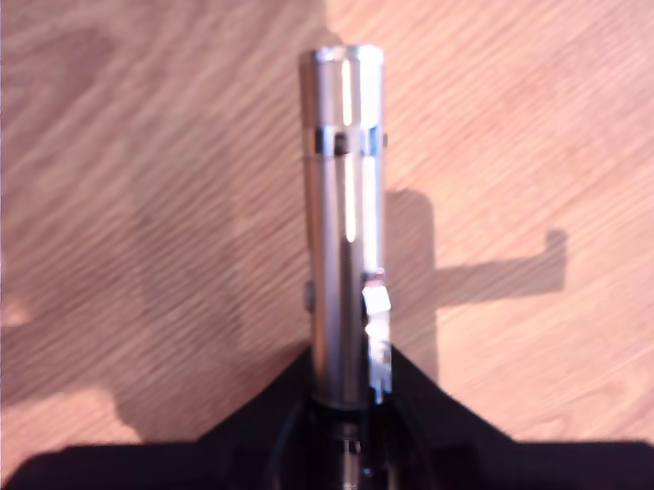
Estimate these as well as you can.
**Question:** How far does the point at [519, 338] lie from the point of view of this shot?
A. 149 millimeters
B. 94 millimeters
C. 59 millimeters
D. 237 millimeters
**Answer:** A

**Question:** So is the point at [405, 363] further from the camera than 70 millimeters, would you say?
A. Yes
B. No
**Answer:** A

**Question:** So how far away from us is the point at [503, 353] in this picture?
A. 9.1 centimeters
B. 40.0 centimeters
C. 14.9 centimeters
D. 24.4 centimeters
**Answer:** C

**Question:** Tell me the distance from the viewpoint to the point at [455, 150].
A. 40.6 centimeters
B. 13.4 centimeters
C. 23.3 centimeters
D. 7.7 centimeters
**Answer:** B

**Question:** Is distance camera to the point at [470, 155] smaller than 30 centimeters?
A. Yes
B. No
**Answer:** A

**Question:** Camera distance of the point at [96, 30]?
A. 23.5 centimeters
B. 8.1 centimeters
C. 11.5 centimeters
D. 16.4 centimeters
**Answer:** C

